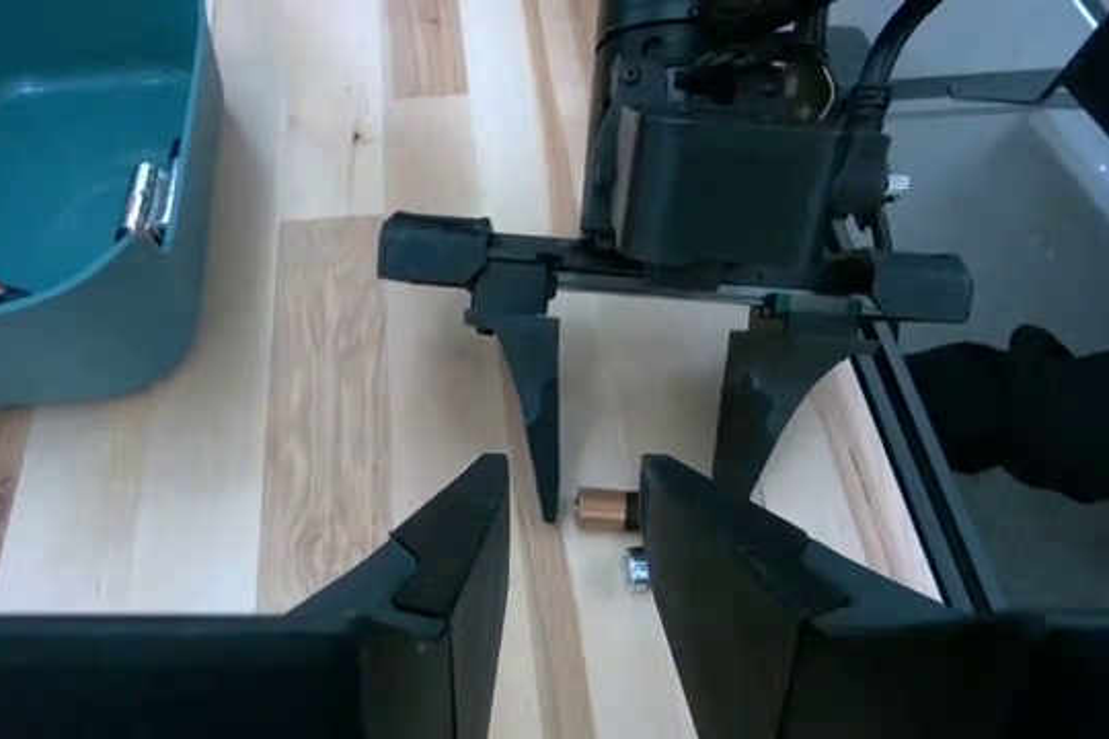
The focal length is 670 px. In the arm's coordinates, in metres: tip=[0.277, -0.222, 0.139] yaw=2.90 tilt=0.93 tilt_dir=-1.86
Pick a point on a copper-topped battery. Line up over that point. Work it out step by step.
Copper-topped battery: at (606, 506)
Where the gripper would land: (514, 651)
Gap right in the picture ≈ 0.032 m
Gap up in the picture ≈ 0.047 m
Picture right, in the arm's axes = (cos(yaw), sin(yaw)) = (cos(2.90), sin(2.90)) = (-0.971, 0.239)
Picture up, in the arm's axes = (-sin(yaw), cos(yaw)) = (-0.239, -0.971)
Move = gap right × picture right + gap up × picture up = 0.032 × (-0.971, 0.239) + 0.047 × (-0.239, -0.971) = (-0.042, -0.038) m
Target = tip + move = (0.277, -0.222) + (-0.042, -0.038) = (0.235, -0.260) m
Length of the move = √((-0.042)² + (-0.038)²) = 0.057 m
Lined up to begin with (within 0.02 m)? 0.057 ≥ 0.02, so no
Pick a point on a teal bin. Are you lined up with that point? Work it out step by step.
Teal bin: at (21, 99)
Where the gripper would land: (514, 651)
Gap right in the picture ≈ -0.241 m
Gap up in the picture ≈ 0.242 m
Picture right, in the arm's axes = (cos(yaw), sin(yaw)) = (cos(2.90), sin(2.90)) = (-0.971, 0.239)
Picture up, in the arm's axes = (-sin(yaw), cos(yaw)) = (-0.239, -0.971)
Move = gap right × picture right + gap up × picture up = -0.241 × (-0.971, 0.239) + 0.242 × (-0.239, -0.971) = (0.176, -0.293) m
Target = tip + move = (0.277, -0.222) + (0.176, -0.293) = (0.453, -0.515) m
Length of the move = √(0.176² + (-0.293)²) = 0.342 m
Lined up (within 0.02 m)? 0.342 ≥ 0.02, so no
